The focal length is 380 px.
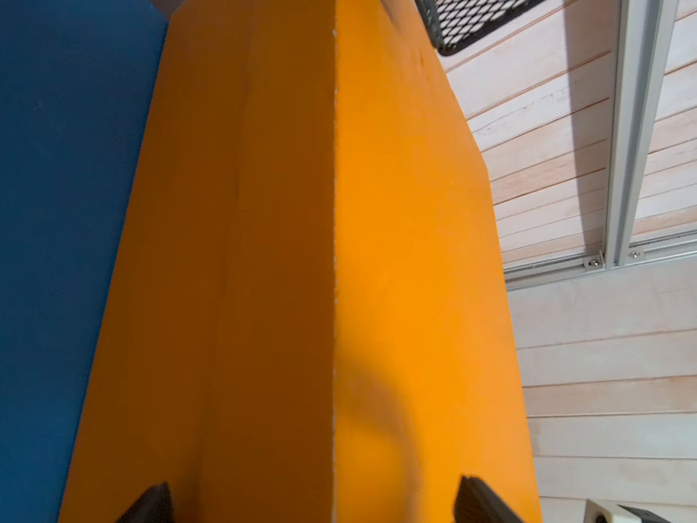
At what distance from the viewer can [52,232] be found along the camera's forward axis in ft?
0.463

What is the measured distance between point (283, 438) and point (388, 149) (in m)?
0.097

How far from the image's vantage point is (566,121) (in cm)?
46.0

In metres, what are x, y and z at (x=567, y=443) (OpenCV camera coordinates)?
(0.406, 0.320, 0.727)

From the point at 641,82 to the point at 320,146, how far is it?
366 mm

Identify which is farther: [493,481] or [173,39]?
[173,39]

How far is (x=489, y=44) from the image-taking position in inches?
14.30

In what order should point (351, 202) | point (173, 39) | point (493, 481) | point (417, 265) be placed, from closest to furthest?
point (351, 202), point (417, 265), point (493, 481), point (173, 39)

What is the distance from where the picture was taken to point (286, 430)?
0.273 feet

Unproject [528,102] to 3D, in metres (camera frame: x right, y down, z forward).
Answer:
(0.189, -0.157, 0.430)

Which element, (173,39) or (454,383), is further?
(173,39)

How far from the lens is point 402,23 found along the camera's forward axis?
19.0 cm

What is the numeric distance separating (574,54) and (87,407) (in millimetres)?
456

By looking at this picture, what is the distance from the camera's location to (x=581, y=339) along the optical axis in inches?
29.88

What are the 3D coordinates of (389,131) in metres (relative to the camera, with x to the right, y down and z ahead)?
(0.014, -0.044, 0.142)

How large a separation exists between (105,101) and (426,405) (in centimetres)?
19.1

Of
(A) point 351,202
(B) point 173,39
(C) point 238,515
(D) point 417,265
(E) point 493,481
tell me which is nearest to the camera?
(C) point 238,515

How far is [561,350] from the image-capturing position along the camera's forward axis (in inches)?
30.34

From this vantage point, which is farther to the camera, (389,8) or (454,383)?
(389,8)

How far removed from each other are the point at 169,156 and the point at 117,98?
5.2cm

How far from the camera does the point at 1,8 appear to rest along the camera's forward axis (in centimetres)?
14.5

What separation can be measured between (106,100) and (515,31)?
0.335 m

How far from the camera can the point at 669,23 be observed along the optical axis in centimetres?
29.8
